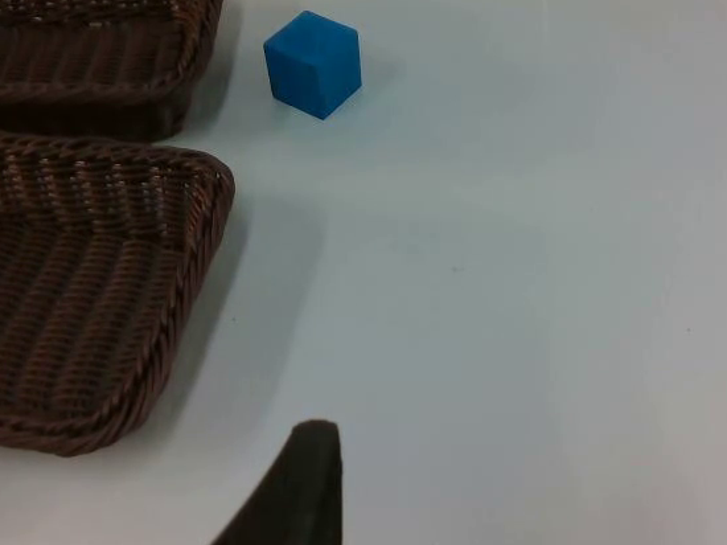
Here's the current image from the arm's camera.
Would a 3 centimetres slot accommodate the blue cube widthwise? No
